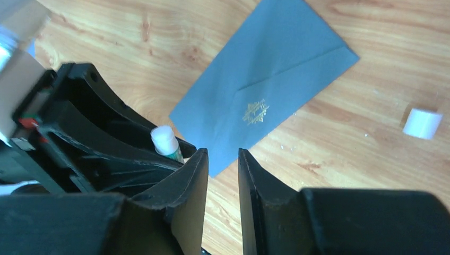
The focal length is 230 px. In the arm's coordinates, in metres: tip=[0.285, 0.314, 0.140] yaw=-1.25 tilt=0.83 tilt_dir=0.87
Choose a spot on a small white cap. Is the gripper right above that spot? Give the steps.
Small white cap: pixel (422, 123)
Where the gripper would land: (274, 123)
Error right in the image ≈ 0.124 m
Error up in the image ≈ 0.012 m
Image right, in the arm's axes = (cos(yaw), sin(yaw)) = (cos(-1.25), sin(-1.25)) = (0.315, -0.949)
Image up, in the arm's axes = (-sin(yaw), cos(yaw)) = (0.949, 0.315)
Move = error right * image right + error up * image up = 0.124 * (0.315, -0.949) + 0.012 * (0.949, 0.315) = (0.050, -0.114) m
New position = tip + move = (0.285, 0.314) + (0.050, -0.114) = (0.335, 0.200) m
Length of the move = sqrt(0.050^2 + (-0.114)^2) = 0.124 m
Lined up (within 0.02 m)? 0.124 >= 0.02, so no
